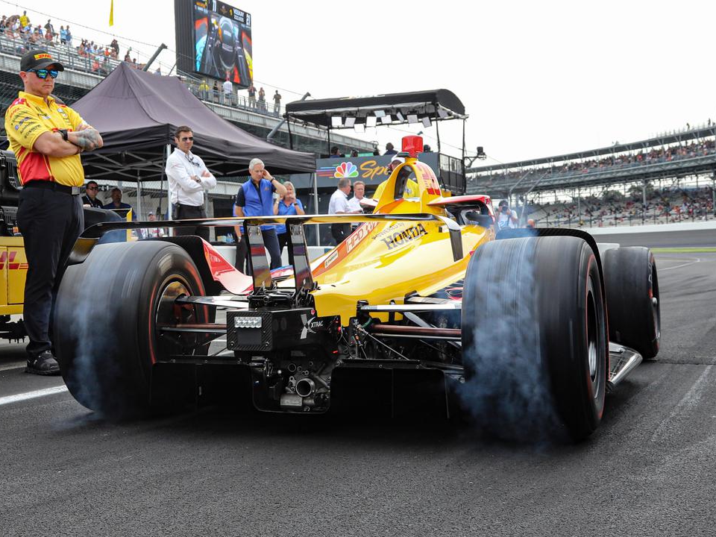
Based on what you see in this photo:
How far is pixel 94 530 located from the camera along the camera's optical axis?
85.2 inches

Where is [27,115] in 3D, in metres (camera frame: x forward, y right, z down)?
(4.64, -2.17, -1.01)

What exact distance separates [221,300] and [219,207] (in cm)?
4019

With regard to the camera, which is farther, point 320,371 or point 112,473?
point 320,371

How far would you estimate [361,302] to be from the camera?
3413mm

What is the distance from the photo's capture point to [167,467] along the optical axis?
2.81 metres

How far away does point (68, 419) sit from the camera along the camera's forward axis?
11.9 ft

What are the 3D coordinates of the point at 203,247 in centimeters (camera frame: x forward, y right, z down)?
(418, -91, -13)

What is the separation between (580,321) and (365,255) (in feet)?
5.90

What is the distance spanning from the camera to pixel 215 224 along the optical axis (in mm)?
3389

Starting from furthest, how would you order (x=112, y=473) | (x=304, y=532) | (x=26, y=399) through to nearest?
(x=26, y=399) > (x=112, y=473) > (x=304, y=532)

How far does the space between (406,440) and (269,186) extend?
20.5 feet

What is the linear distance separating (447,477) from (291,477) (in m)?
0.58

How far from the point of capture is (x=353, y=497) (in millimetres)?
2455

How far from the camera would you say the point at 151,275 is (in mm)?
3507

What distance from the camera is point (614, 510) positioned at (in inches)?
91.1

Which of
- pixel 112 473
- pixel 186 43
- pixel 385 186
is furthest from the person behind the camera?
pixel 186 43

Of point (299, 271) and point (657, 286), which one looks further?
point (657, 286)

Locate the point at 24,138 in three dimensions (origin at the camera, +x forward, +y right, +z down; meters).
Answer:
(4.59, -2.16, -0.85)

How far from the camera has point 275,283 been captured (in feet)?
12.9

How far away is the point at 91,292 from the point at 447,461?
1.89m

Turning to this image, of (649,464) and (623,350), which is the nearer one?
(649,464)

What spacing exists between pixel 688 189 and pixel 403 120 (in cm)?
4278
